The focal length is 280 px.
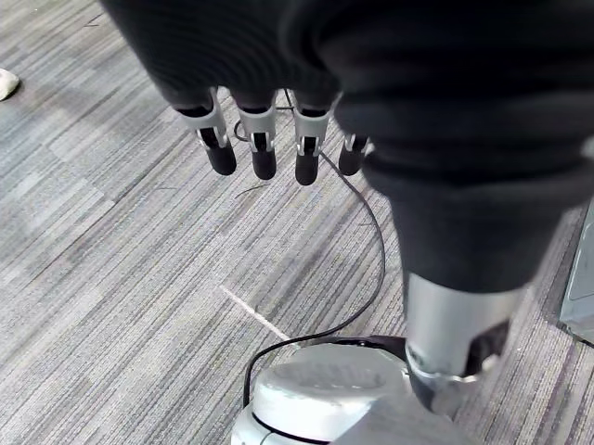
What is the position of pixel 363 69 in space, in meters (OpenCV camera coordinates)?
(0.015, -0.039, 0.069)

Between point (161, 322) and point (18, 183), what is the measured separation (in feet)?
1.771

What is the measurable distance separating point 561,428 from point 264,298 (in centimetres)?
47.1

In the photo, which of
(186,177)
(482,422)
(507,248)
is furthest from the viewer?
(186,177)

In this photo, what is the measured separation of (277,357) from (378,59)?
0.471 metres

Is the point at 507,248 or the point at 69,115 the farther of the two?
the point at 69,115

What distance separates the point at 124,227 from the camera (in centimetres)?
59.8

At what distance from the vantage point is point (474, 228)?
3.15 inches

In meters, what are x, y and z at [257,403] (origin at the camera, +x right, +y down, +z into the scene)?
(-0.036, 0.134, 0.220)

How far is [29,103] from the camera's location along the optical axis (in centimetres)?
78.5

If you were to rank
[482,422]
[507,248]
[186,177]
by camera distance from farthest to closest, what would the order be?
[186,177] → [482,422] → [507,248]

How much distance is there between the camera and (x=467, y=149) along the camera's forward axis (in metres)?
0.069

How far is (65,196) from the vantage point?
645 millimetres

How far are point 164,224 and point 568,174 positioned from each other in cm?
63.3

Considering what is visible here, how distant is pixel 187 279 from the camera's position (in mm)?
537

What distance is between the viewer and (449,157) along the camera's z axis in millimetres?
72

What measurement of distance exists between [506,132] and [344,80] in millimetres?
40

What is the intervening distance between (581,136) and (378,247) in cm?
46.3

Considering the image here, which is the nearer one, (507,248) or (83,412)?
(507,248)

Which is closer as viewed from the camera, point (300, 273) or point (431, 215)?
point (431, 215)

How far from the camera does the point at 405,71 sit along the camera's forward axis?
0.213ft

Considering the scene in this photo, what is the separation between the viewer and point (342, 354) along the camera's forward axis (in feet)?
0.836

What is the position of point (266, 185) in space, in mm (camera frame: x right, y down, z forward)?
(-78, -97, 597)
